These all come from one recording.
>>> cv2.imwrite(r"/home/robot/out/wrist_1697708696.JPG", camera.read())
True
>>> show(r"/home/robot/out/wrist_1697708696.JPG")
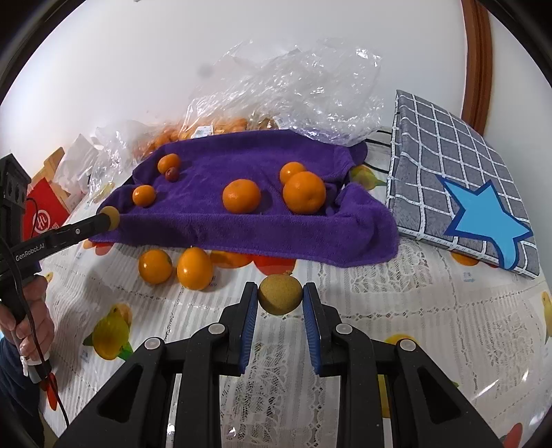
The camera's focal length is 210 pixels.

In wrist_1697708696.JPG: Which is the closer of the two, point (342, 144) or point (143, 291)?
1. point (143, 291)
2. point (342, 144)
1
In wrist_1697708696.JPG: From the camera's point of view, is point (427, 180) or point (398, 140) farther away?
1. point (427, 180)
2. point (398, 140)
2
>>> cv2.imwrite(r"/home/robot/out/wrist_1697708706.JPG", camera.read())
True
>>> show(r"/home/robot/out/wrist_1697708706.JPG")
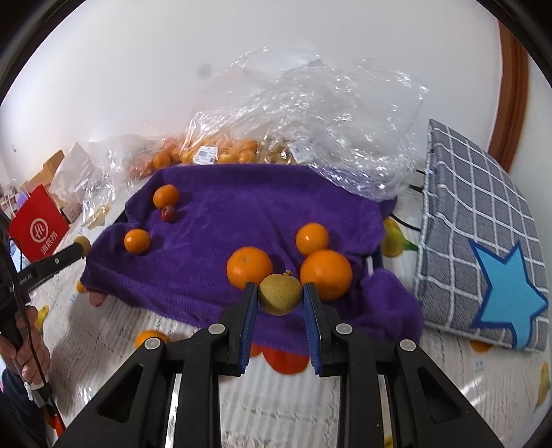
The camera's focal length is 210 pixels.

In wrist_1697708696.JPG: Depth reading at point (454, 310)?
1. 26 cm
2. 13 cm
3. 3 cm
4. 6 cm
2
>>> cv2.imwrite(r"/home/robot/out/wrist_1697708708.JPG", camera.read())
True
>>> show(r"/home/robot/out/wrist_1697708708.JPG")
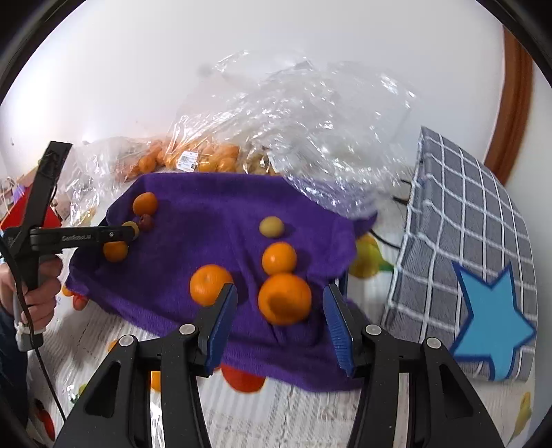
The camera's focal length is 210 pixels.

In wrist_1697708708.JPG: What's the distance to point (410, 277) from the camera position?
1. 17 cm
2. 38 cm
1
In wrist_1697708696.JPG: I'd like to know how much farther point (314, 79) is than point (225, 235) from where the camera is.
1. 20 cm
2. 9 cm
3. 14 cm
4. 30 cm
2
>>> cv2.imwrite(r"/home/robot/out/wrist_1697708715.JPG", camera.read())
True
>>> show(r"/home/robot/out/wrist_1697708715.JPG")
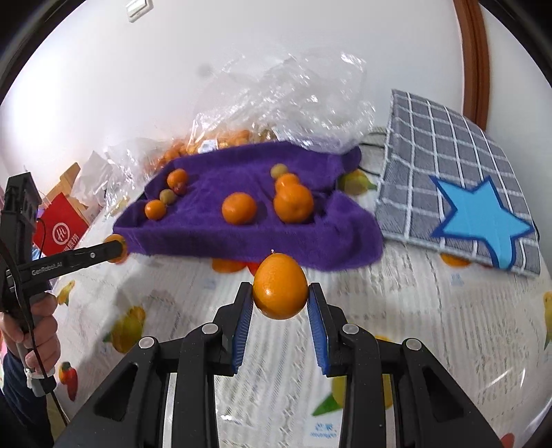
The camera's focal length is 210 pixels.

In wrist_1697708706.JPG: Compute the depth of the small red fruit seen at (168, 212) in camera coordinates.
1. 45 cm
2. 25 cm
2
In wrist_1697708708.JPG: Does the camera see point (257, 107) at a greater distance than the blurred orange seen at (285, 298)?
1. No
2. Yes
2
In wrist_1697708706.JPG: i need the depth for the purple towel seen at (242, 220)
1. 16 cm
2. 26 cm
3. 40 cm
2
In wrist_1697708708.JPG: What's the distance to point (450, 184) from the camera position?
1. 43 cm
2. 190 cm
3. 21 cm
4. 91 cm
3
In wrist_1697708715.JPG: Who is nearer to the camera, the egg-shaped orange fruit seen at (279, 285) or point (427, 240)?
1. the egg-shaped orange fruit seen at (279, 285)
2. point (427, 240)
1
